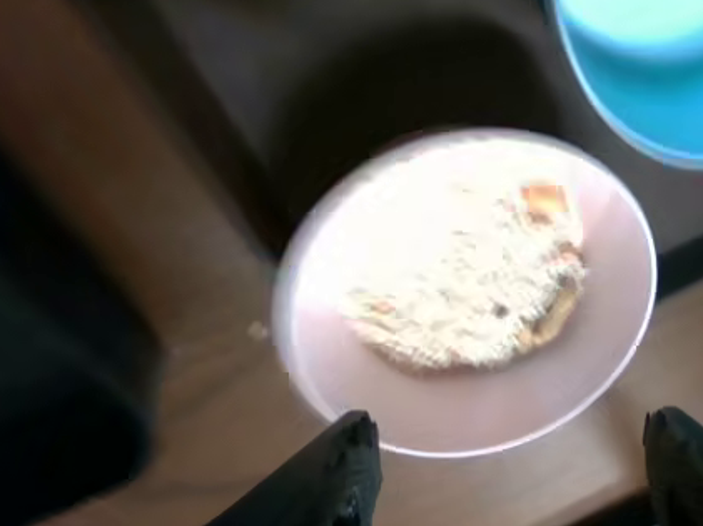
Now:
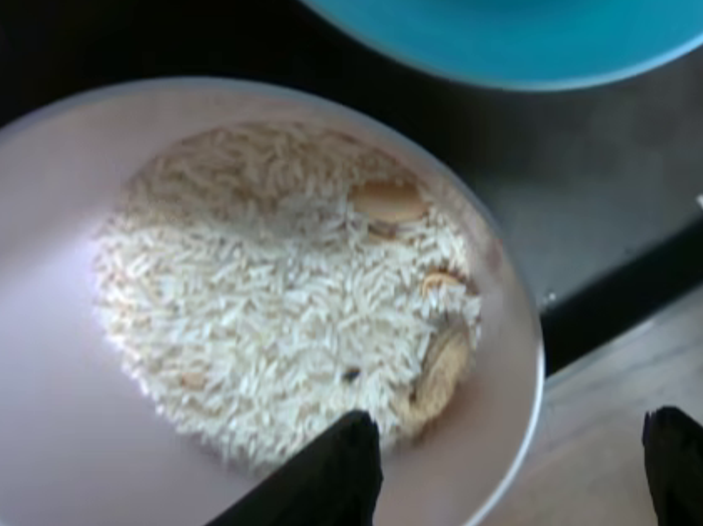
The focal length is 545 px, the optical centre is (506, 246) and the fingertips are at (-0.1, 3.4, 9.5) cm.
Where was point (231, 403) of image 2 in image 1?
[407, 325]
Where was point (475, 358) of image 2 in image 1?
[578, 307]
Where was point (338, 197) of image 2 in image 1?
[516, 193]
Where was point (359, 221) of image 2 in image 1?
[527, 211]
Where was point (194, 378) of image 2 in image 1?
[382, 306]
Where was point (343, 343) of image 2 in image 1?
[501, 291]
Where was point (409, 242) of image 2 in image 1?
[555, 229]
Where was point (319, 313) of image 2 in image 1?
[489, 269]
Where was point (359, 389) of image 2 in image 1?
[504, 322]
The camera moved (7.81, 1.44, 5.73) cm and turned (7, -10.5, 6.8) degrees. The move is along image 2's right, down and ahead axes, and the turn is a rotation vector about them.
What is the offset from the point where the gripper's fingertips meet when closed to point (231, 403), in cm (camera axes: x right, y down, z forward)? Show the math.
Same point in image 1: (407, 325)
Lens distortion: small
With the camera's turn undone = (407, 325) rotated by (-7, 10.5, -6.8) degrees = (521, 398)
Disparity in x = 521 - 231 = 290 px
Pixels from centre = 521 - 506 = 15 px
Depth = (focal length * move right - pixels from centre * move ahead) / disparity = (545 * 7.81 - 15 * 5.73) / 290 = (4256.45 - 85.95) / 290 = 4170.5 / 290 = 14.4 cm
Right of the camera = (x - centre x) * depth / focal length = (231 - 506) * 14.4 / 545 = -7.3 cm
Down from the camera = (y - centre y) * depth / focal length = (403 - 246) * 14.4 / 545 = 4.1 cm
From the fingertips = (right, down, depth) - fingertips = (-7.3, 4.1, 14.4) - (-0.1, 3.4, 9.5) = (-7.2, 0.7, 4.9) cm
Would the fingertips close on that exact spot? no
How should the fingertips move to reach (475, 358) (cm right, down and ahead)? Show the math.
Same point in image 1: (578, 307)
Lens distortion: small
With the camera's turn undone = (578, 307) rotated by (-7, 10.5, -6.8) degrees = (697, 364)
Disparity in x = 697 - 475 = 222 px
Pixels from centre = 697 - 506 = 191 px
Depth = (focal length * move right - pixels from centre * move ahead) / disparity = (545 * 7.81 - 191 * 5.73) / 222 = (4256.45 - 1094.43) / 222 = 3162.02 / 222 = 14.2 cm
Right of the camera = (x - centre x) * depth / focal length = (475 - 506) * 14.2 / 545 = -0.8 cm
Down from the camera = (y - centre y) * depth / focal length = (358 - 246) * 14.2 / 545 = 2.9 cm
From the fingertips = (right, down, depth) - fingertips = (-0.8, 2.9, 14.2) - (-0.1, 3.4, 9.5) = (-0.7, -0.5, 4.7) cm
Would the fingertips close on that exact spot? no
